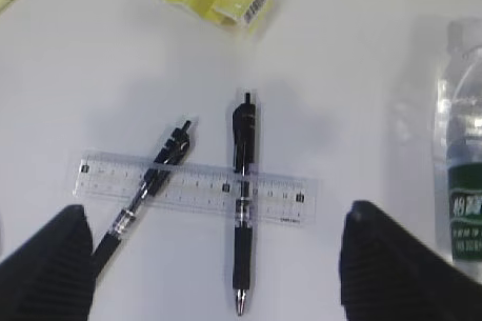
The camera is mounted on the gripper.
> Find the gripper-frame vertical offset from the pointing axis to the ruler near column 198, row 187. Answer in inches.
4.9 inches down.
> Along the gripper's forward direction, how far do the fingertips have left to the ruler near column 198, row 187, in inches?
8.0 inches.
